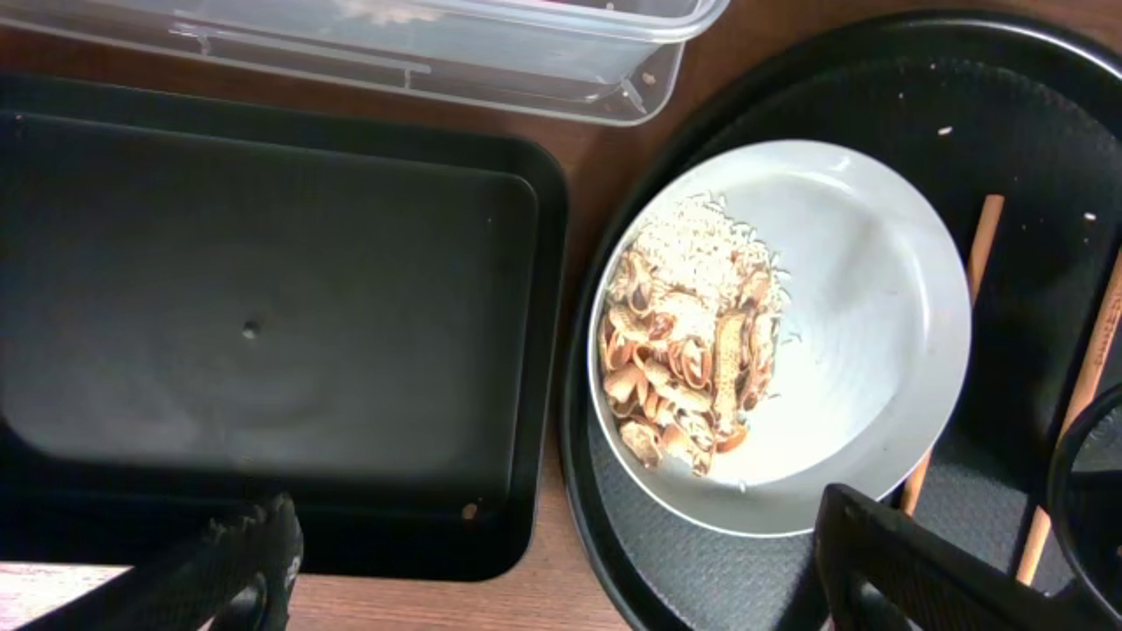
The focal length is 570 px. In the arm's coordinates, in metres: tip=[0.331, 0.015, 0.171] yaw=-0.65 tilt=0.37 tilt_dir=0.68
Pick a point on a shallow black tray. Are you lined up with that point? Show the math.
Shallow black tray: pixel (283, 269)
Where the gripper would land: (526, 352)
Gap right in the image ≈ -0.110 m
Gap up in the image ≈ 0.038 m
Image right, in the arm's axes = (cos(yaw), sin(yaw)) = (cos(-0.65), sin(-0.65)) = (0.796, -0.605)
Image up, in the arm's axes = (-sin(yaw), cos(yaw)) = (0.605, 0.796)
Move = gap right × image right + gap up × image up = -0.110 × (0.796, -0.605) + 0.038 × (0.605, 0.796) = (-0.065, 0.097) m
Goal = tip + move = (0.331, 0.015) + (-0.065, 0.097) = (0.266, 0.112) m
Distance to move = √((-0.065)² + 0.097²) = 0.117 m
Lined up (within 0.02 m)? 0.117 ≥ 0.02, so no
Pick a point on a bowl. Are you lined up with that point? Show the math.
Bowl: pixel (847, 423)
Where the gripper would land: (526, 352)
Gap right in the image ≈ 0.164 m
Gap up in the image ≈ -0.037 m
Image right, in the arm's axes = (cos(yaw), sin(yaw)) = (cos(-0.65), sin(-0.65)) = (0.796, -0.605)
Image up, in the arm's axes = (-sin(yaw), cos(yaw)) = (0.605, 0.796)
Move = gap right × image right + gap up × image up = 0.164 × (0.796, -0.605) + (-0.037) × (0.605, 0.796) = (0.108, -0.129) m
Goal = tip + move = (0.331, 0.015) + (0.108, -0.129) = (0.439, -0.114) m
Distance to move = √(0.108² + (-0.129)²) = 0.168 m
Lined up (within 0.02 m)? 0.168 ≥ 0.02, so no
